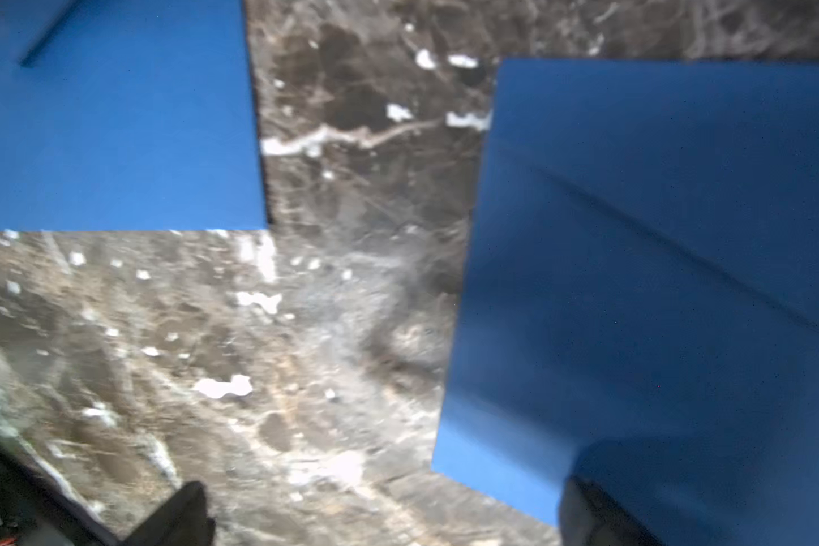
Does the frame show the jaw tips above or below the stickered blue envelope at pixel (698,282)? The jaw tips appear below the stickered blue envelope at pixel (698,282) in the frame.
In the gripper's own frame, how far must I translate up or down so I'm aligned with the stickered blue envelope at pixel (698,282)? It's 5.1 centimetres up.
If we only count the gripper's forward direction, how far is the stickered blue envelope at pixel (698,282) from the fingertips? 1.1 centimetres from the fingertips.
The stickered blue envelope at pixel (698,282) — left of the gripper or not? Nope
